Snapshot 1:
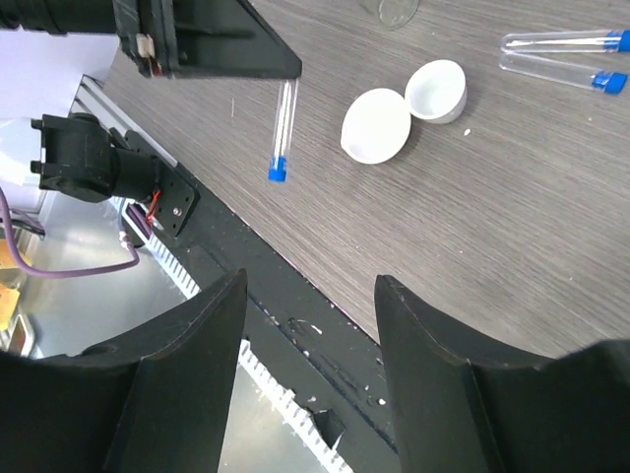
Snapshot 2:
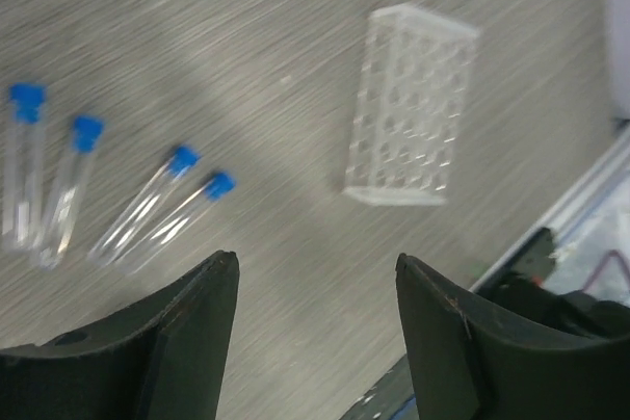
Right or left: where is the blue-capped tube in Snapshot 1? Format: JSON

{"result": "right"}

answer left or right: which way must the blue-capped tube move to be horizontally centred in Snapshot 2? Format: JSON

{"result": "right"}

